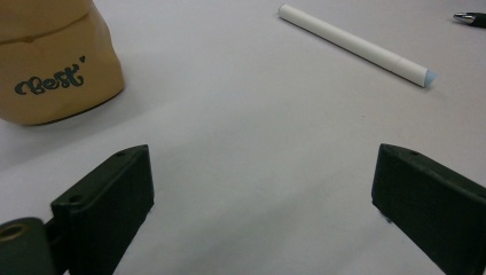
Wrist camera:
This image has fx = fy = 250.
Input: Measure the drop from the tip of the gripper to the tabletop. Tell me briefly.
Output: The fingertips are 1.4 inches off the tabletop.
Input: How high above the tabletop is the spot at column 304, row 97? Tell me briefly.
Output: Relative to the tabletop, the height of the spot at column 304, row 97 is 0.0 inches.
